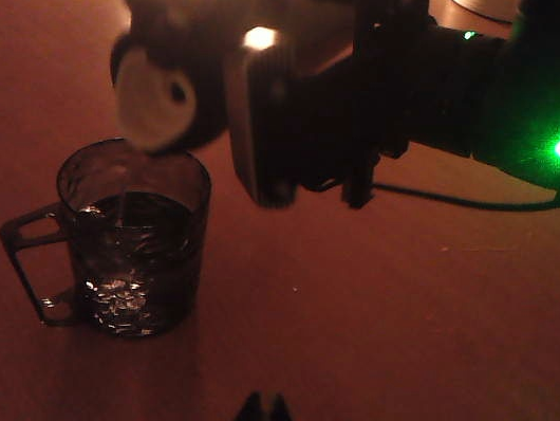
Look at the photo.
| proximity winner the thermos seen at (180, 79) vs the surface at (481, 24) | The thermos seen at (180, 79) |
| proximity winner the surface at (292, 230) vs the surface at (146, 57) | The surface at (146, 57) |
| proximity winner the surface at (319, 239) vs the surface at (246, 168) | The surface at (246, 168) |
| proximity winner the surface at (403, 218) vs the surface at (300, 264) | The surface at (300, 264) |
| spatial distance the surface at (481, 24) to the thermos seen at (180, 79) | 85.7cm |
